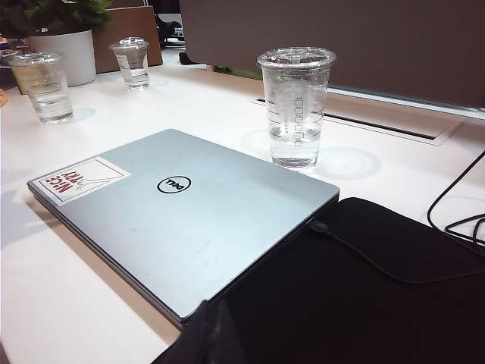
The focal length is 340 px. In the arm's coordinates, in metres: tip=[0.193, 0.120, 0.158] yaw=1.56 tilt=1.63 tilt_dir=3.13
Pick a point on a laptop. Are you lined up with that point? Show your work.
Laptop: pixel (183, 212)
Spot straight below the gripper: below the picture
Gap right in the picture ~ -0.065 m
Gap up in the picture ~ 0.234 m
Picture right, in the arm's axes = (cos(yaw), sin(yaw)) = (cos(1.56), sin(1.56)) = (0.011, 1.000)
Picture up, in the arm's axes = (-sin(yaw), cos(yaw)) = (-1.000, 0.011)
Move = gap right * picture right + gap up * picture up = -0.065 * (0.011, 1.000) + 0.234 * (-1.000, 0.011) = (-0.235, -0.062) m
Target = tip + move = (0.193, 0.120) + (-0.235, -0.062) = (-0.042, 0.058) m
Distance to move = sqrt((-0.235)**2 + (-0.062)**2) = 0.243 m
Lined up (within 0.02 m)? 0.243 >= 0.02, so no
